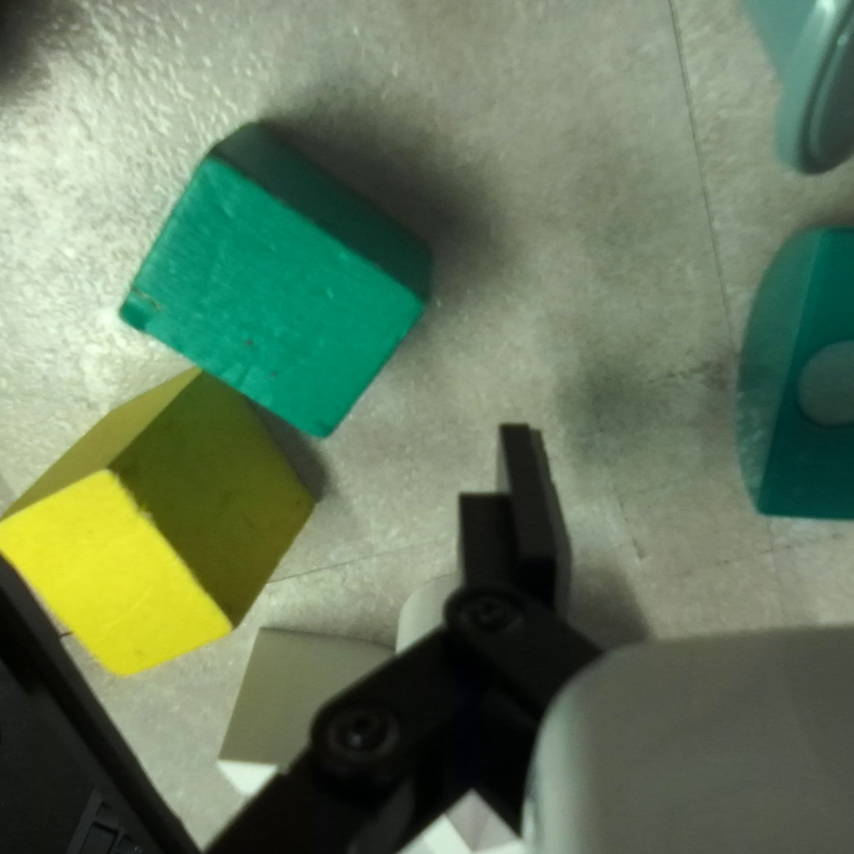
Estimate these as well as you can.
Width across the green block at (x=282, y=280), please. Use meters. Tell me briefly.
The physical width of the green block at (x=282, y=280) comes out to 0.040 m.
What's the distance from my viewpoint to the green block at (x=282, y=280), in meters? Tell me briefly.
The green block at (x=282, y=280) lies at roughly 0.133 m from the camera.
